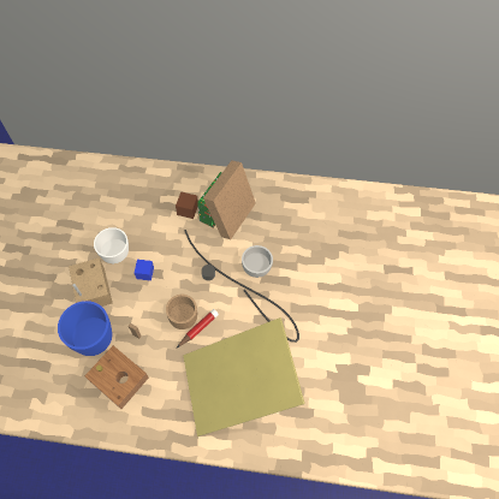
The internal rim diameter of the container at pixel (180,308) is 5.4 centimeters.
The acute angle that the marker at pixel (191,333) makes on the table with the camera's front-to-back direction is 40 deg.
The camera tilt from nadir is 28 deg.
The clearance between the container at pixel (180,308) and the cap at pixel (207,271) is 6.1 centimeters.
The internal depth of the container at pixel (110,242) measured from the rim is 3.7 centimeters.
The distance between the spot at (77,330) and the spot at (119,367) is 13.3 centimeters.
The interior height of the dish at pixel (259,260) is 2.4 centimeters.
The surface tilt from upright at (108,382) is 89 deg.
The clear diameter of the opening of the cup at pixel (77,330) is 8.8 centimeters.
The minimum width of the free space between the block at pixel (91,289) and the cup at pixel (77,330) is 1.0 centimeters.
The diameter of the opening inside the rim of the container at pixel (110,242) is 6.7 centimeters.
